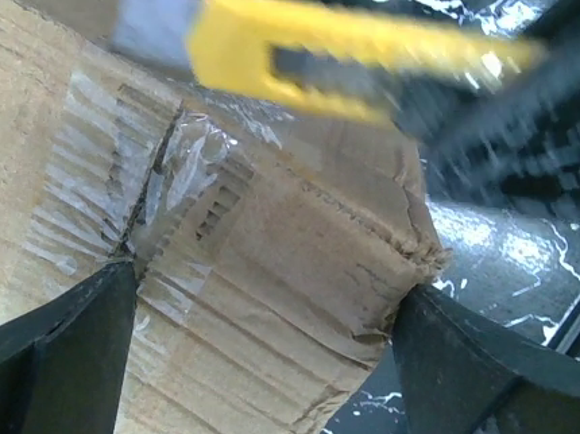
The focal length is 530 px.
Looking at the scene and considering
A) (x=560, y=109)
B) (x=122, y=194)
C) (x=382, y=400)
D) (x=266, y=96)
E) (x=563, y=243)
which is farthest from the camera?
(x=382, y=400)

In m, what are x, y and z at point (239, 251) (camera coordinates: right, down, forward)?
(-0.012, 0.008, 0.129)

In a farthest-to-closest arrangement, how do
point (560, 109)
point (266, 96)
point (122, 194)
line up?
point (122, 194), point (266, 96), point (560, 109)

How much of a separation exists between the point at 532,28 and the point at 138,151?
0.086m

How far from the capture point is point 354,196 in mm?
123

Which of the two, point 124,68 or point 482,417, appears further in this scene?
point 124,68

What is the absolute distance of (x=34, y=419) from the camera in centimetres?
8.4

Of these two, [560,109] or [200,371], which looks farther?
[200,371]

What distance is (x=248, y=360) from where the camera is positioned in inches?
5.60

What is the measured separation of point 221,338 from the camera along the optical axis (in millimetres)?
141

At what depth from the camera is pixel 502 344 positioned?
0.093 meters

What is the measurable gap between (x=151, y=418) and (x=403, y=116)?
4.53 inches

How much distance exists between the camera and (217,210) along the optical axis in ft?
0.412

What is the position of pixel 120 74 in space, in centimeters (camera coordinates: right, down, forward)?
(-3.8, -3.2, 11.5)

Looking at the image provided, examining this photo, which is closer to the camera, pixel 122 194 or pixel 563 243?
pixel 122 194

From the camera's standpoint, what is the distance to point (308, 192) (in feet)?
0.395

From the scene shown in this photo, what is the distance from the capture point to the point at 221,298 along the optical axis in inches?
5.34

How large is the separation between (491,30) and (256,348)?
21.0cm

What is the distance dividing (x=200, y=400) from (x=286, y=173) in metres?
0.074

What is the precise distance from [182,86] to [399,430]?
322mm

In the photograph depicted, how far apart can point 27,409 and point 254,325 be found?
0.064 meters

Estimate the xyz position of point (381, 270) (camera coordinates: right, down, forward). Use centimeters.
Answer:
(2.1, 1.3, 12.6)

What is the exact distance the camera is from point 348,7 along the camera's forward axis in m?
0.268
